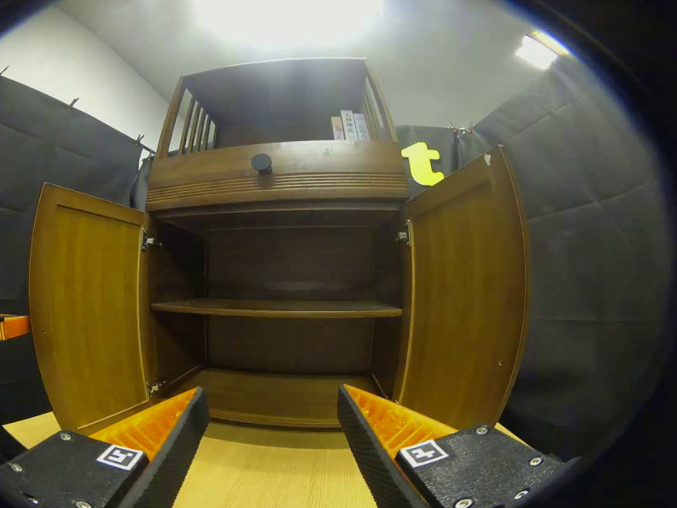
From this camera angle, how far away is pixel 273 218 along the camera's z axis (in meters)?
0.582

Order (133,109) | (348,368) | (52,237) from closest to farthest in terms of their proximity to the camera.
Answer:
(52,237)
(348,368)
(133,109)

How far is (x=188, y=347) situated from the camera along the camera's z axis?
0.654 m

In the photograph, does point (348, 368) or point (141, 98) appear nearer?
point (348, 368)

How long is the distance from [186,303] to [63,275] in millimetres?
339

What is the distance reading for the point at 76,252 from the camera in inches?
10.62

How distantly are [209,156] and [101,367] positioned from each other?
54.0cm

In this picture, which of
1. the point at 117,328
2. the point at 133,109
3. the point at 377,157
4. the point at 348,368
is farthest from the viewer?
the point at 133,109

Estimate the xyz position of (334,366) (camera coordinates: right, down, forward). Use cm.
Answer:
(0.4, 43.1, 83.9)

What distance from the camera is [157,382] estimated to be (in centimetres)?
45.5

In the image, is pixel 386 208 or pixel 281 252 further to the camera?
pixel 281 252

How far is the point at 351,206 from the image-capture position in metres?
0.520

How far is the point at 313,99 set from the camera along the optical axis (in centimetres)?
82.3

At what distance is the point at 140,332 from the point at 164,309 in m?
0.082

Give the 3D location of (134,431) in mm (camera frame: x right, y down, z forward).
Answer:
(-81, 87, 64)

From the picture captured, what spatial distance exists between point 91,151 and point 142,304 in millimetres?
984

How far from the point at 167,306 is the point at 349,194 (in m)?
0.465

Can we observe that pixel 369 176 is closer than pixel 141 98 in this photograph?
Yes

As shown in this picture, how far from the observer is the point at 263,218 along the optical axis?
58.9cm

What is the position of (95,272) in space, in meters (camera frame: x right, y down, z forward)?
(-0.407, 0.029, 0.314)

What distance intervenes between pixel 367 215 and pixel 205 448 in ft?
2.357

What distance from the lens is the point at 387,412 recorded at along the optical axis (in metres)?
0.110

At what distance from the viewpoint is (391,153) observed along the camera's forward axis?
0.548 metres
